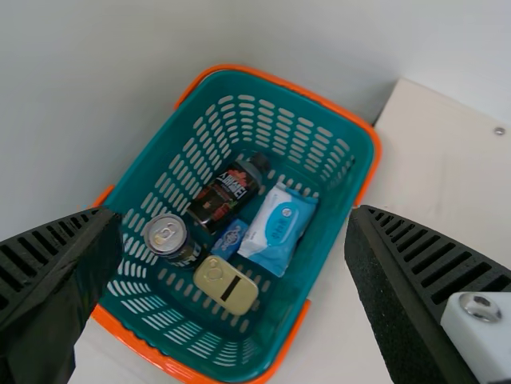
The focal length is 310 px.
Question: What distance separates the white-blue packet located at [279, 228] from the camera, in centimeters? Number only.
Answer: 51

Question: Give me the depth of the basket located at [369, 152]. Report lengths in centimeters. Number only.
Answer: 40

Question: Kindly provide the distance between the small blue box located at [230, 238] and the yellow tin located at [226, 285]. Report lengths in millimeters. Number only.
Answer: 81

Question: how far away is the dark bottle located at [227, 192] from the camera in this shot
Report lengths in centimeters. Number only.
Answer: 51

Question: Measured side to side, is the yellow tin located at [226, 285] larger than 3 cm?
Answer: Yes

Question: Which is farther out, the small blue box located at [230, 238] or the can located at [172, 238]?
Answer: small blue box

